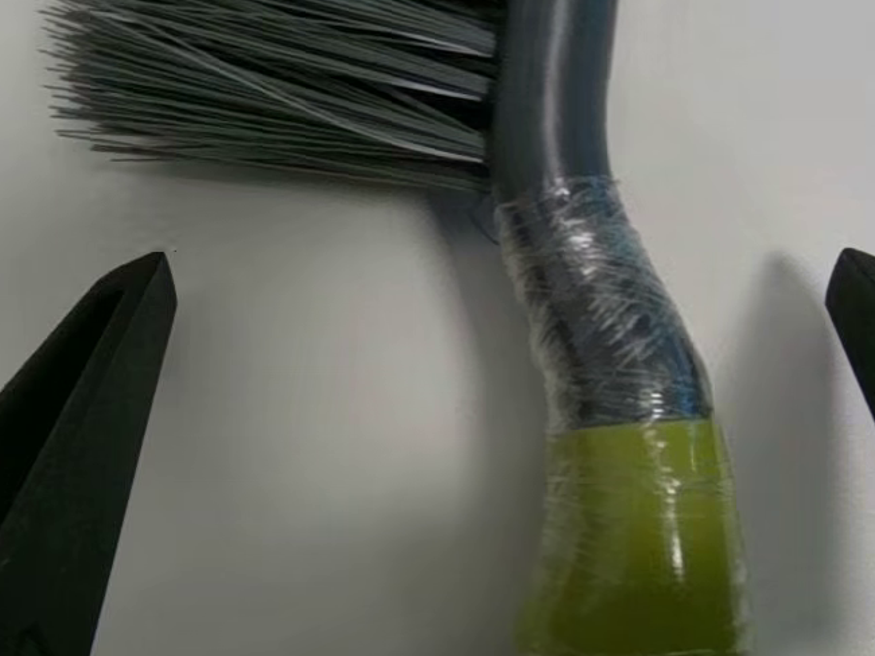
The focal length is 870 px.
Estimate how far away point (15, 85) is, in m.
0.149
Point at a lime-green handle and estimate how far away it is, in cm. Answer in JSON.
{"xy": [634, 644], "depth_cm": 9.5}
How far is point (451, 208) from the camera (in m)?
0.140
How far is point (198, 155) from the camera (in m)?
0.125
